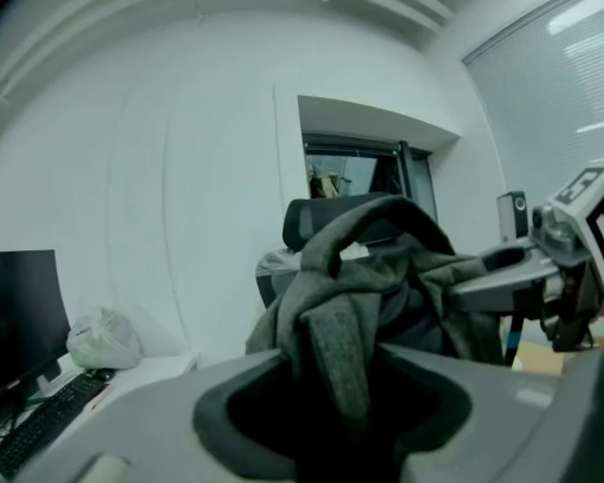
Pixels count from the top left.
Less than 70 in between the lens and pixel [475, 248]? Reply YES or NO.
YES
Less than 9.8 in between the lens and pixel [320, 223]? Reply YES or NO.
NO
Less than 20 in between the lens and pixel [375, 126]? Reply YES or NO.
NO
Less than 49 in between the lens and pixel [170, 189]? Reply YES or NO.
YES
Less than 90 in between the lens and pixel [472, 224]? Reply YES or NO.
YES
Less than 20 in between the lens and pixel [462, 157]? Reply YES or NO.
NO
